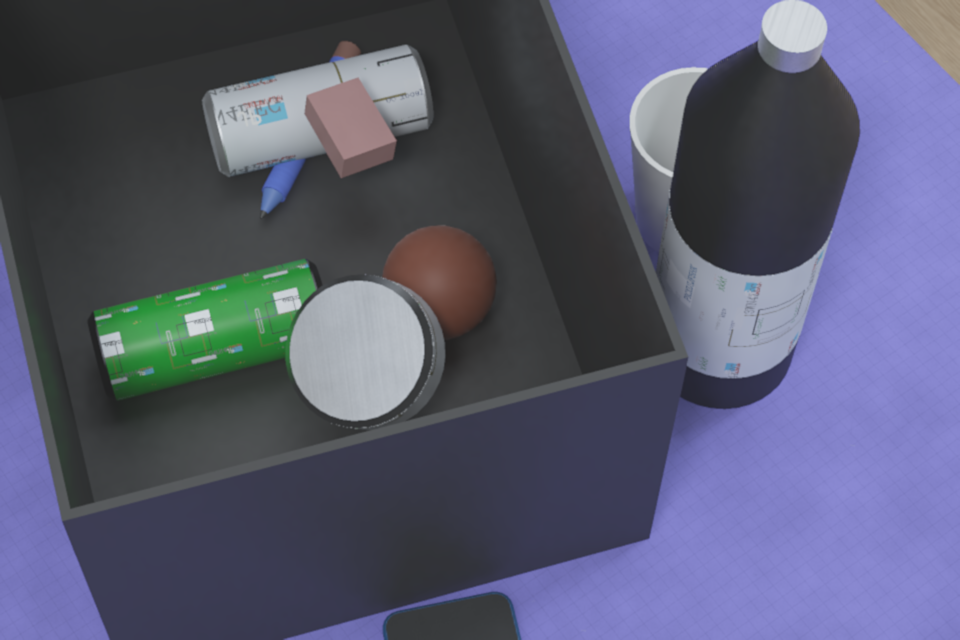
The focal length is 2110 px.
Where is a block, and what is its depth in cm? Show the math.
Pixel: (349, 127)
Edge pixels: (327, 88), (372, 166)
Size in the image = √((372 - 327)² + (166 - 88)²) = 90 px
True size ≈ 5.4 cm
Distance from the camera = focal length × true size / size in the image = 2110 × 5.4 / 90 = 126.6 cm
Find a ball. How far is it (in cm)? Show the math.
Pixel: (446, 275)
Edge pixels: (406, 235), (485, 314)
Size in the image = √((485 - 406)² + (314 - 235)²) = 112 px
True size ≈ 6.5 cm
Distance from the camera = focal length × true size / size in the image = 2110 × 6.5 / 112 = 122.5 cm
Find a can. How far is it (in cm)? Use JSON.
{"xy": [278, 102], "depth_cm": 126.1}
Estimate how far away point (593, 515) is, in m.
1.13
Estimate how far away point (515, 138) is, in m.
1.25
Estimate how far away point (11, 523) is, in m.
1.19
